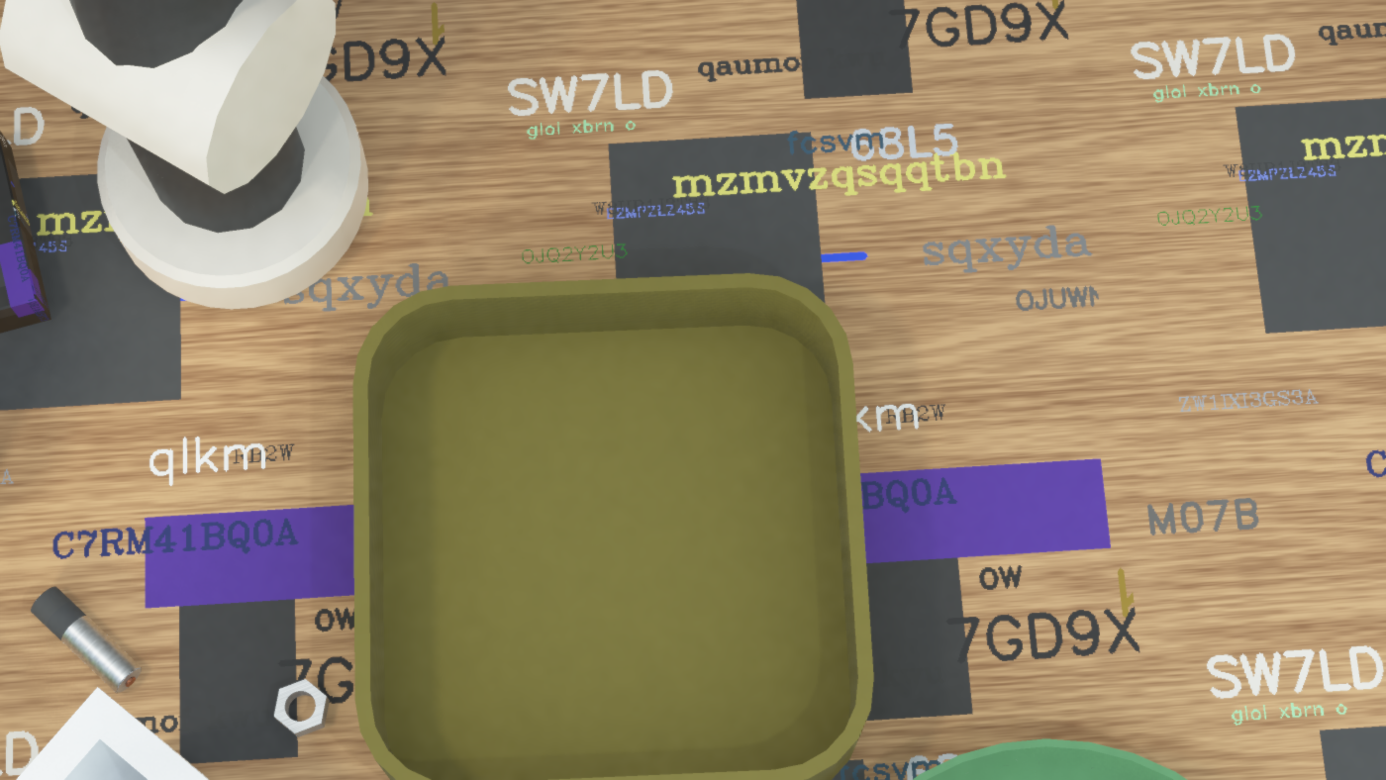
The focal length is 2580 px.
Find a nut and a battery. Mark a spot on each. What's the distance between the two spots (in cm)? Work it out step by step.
Nut: at (290, 696), depth: about 103.8 cm
Battery: at (86, 639), depth: about 103.8 cm
Difference across the image: about 8.5 cm
Depth difference = 103.8 - 103.8 = 0.0 cm
Distance = sqrt(difference across the image^2 + depth difference^2) = sqrt(8.5^2 + 0.0^2) = 8.5 cm
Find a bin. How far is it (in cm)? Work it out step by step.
Pixel: (610, 534)
Edges: (353, 529), (863, 526)
Apparent size = sqrt((863 - 353)^2 + (529 - 526)^2) = 510 px
Actual size: about 20.0 cm
Distance from the camera = focal length * actual size / apparent size = 2580 * 20.0 / 510 = 101.2 cm
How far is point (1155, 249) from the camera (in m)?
1.103
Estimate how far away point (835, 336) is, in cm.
103.6
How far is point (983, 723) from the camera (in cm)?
104.4
